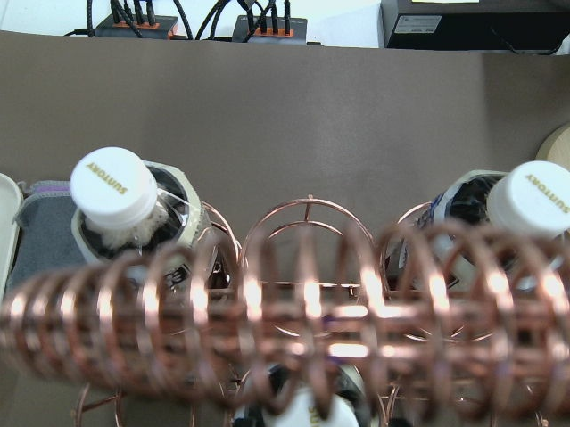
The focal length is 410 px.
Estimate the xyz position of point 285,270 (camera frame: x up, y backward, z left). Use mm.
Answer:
(-50, -364, 0)

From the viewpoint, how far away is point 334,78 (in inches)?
16.46

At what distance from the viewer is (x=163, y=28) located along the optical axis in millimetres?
528

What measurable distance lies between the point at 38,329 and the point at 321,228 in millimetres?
251

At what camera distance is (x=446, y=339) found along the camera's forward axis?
135mm

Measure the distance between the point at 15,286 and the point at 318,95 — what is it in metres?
0.32

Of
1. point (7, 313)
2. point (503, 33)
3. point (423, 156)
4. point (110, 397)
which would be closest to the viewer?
point (7, 313)

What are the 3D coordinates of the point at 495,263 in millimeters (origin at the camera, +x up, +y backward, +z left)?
(-18, -145, -74)

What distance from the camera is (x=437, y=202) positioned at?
190 mm

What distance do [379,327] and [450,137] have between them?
31.2cm

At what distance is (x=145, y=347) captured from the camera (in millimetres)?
148

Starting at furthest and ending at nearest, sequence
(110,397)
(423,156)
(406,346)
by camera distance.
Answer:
(423,156) > (110,397) > (406,346)

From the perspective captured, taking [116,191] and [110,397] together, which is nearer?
[116,191]

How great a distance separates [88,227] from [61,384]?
227mm

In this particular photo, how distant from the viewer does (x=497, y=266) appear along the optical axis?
0.14 m

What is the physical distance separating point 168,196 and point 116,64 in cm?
29.8

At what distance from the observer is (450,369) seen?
0.447 ft

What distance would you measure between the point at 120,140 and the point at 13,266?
147 millimetres

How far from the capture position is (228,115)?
0.41 meters

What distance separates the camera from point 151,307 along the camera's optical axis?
0.497ft

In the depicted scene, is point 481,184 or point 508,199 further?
point 481,184

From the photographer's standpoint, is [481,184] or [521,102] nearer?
[481,184]

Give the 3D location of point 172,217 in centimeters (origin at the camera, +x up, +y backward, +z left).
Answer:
(-0.2, -19.5, 5.3)
